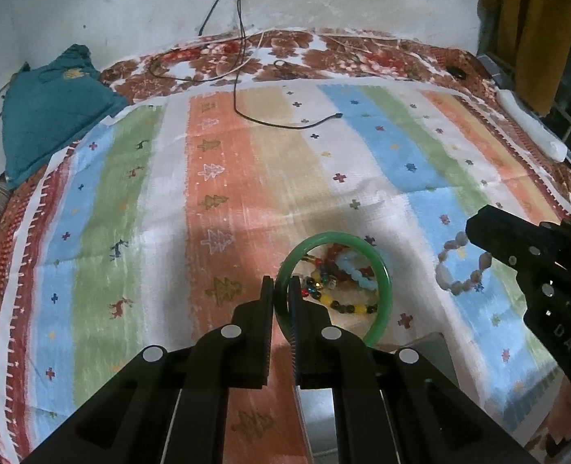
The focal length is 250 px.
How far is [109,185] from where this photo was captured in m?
0.355

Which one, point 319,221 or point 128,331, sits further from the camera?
point 319,221

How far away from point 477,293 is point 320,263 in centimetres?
23.3

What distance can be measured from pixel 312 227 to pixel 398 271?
0.409ft

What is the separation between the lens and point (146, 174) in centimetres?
36.6

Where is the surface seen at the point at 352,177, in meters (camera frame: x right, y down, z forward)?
(0.104, -0.083, 0.373)

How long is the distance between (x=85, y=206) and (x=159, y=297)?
24.3 cm

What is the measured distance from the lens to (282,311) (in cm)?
11.2

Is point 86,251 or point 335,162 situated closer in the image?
point 86,251

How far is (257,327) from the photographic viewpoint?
3.30 inches

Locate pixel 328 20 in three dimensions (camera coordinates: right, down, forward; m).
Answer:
(0.167, -0.786, 0.680)

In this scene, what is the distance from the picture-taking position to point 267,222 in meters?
0.324

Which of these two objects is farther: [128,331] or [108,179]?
[108,179]

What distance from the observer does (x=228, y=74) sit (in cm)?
57.4

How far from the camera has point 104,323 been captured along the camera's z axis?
0.762 feet

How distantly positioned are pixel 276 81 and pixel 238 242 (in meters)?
0.472

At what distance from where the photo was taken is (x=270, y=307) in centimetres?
9.6
